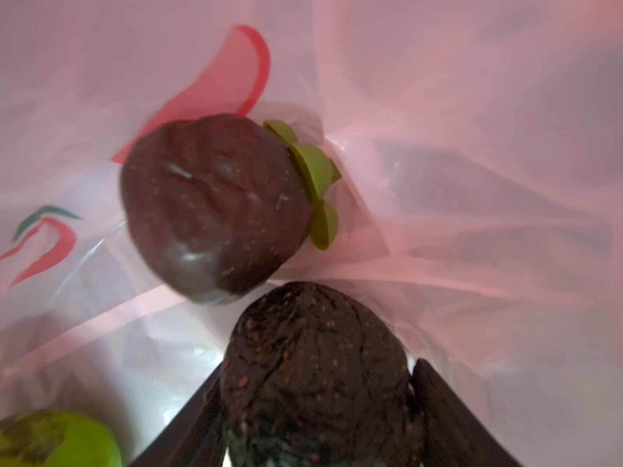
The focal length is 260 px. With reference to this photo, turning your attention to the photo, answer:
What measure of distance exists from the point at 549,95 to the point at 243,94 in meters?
0.137

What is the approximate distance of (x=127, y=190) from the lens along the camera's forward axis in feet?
0.270

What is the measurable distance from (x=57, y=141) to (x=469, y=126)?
0.188 metres

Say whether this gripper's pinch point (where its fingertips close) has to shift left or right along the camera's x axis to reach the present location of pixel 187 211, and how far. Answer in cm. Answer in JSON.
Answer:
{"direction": "left", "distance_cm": 3.8}

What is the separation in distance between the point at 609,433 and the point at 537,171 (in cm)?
12.3

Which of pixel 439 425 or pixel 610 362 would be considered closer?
pixel 439 425

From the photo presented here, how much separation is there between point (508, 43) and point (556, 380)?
0.485 feet

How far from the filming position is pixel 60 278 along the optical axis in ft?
0.415

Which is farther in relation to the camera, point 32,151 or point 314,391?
point 32,151

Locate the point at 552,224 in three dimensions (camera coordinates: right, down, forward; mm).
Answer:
(111, -4, 116)

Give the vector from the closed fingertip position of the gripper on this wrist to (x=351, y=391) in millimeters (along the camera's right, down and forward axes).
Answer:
(8, -10, -27)

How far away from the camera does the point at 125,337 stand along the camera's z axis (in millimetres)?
129

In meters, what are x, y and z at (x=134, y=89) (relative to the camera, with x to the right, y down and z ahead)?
(-0.080, -0.061, 0.120)

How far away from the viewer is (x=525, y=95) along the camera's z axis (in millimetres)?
113

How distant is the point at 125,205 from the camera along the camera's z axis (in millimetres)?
83

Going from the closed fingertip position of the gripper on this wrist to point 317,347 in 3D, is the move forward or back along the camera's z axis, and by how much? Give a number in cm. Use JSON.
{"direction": "back", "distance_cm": 2.3}

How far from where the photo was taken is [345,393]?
0.223 feet

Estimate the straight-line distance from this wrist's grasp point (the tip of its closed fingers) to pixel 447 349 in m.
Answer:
0.068

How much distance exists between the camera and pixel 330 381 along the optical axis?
0.225 ft

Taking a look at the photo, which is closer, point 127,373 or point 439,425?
point 439,425

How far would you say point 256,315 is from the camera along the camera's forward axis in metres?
0.083

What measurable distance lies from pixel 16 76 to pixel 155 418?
0.534 feet

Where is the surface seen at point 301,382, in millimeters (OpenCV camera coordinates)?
(-2, 36, 68)

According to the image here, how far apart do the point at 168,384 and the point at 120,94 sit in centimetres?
12.9

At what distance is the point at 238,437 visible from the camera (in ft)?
0.213
